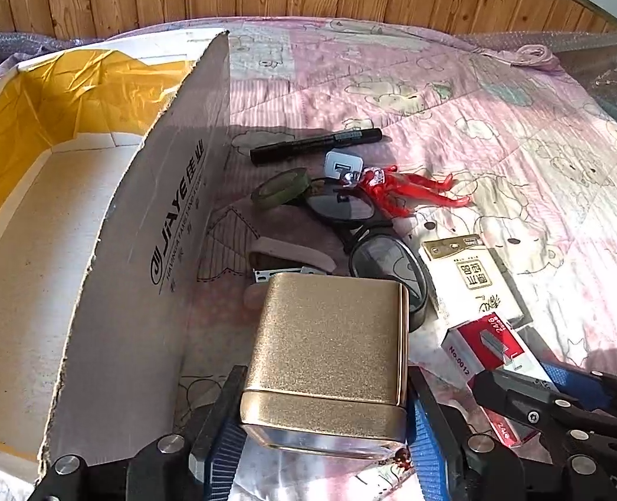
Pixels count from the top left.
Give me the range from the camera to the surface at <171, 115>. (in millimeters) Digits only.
164
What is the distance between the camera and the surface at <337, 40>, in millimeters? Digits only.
544
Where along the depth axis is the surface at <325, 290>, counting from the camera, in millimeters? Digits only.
111
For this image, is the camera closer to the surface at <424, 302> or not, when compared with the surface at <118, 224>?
No
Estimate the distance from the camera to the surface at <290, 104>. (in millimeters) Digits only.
393
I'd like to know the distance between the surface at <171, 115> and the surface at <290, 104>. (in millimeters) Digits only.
254
